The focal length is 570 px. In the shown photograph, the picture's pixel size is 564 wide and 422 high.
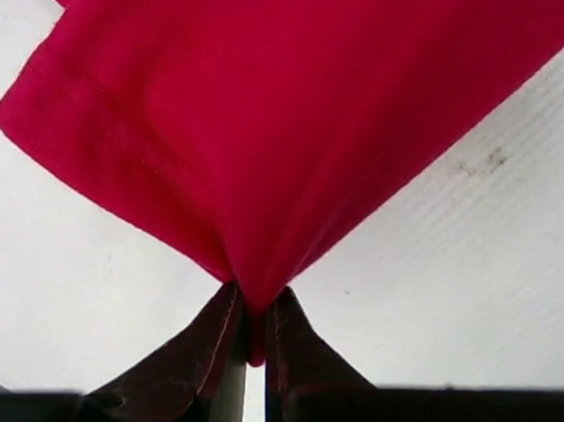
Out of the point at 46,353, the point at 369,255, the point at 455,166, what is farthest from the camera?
the point at 46,353

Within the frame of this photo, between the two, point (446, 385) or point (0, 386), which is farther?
point (0, 386)

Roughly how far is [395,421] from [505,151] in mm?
189

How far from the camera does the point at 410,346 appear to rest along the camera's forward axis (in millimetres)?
253

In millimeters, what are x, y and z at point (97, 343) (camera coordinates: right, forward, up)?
(-100, 301, -72)

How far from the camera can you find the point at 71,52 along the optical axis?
0.652ft

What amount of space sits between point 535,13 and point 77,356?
10.82 inches

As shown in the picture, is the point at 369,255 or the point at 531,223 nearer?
the point at 531,223

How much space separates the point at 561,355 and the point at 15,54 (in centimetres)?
26.0

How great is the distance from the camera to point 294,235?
147 mm

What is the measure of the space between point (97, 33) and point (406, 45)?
0.343 feet

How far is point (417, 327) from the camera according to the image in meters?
0.247

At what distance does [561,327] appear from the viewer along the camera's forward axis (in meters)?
0.231

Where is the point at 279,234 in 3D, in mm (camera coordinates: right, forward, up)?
(-1, 149, -6)

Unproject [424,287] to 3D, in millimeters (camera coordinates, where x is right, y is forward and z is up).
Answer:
(60, 237, -32)

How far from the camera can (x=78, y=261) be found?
0.906ft

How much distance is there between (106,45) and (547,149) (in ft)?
0.522

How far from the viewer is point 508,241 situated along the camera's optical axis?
219 mm

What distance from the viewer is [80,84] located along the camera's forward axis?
0.202 m

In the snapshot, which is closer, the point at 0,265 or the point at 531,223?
the point at 531,223

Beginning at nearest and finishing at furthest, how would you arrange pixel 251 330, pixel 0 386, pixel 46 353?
pixel 251 330, pixel 46 353, pixel 0 386

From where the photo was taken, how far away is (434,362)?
254 mm

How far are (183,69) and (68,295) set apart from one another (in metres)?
0.149
